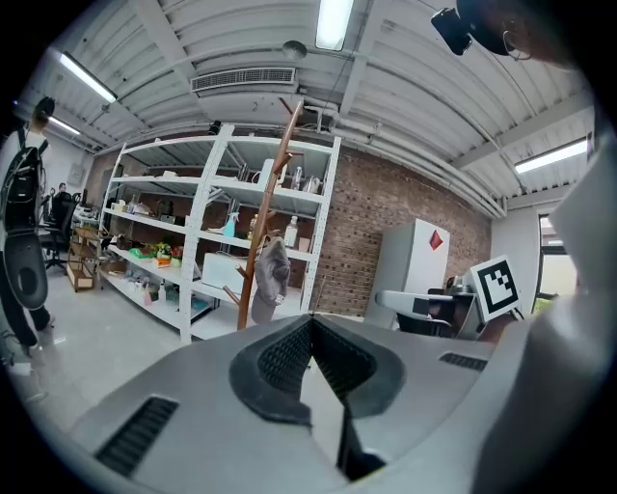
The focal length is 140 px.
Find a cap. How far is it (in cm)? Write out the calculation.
Location: (271, 281)
Edges: (254, 276), (288, 279)
Span in pixels = √((288 - 254)² + (279 - 276)²) = 34 px
Real span ≈ 10.7 cm
Depth = focal length · real span / span in pixels = 140 · 10.7 / 34 = 44.1 cm
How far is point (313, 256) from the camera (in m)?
0.98
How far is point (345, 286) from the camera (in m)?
1.66
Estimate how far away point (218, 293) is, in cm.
95.9
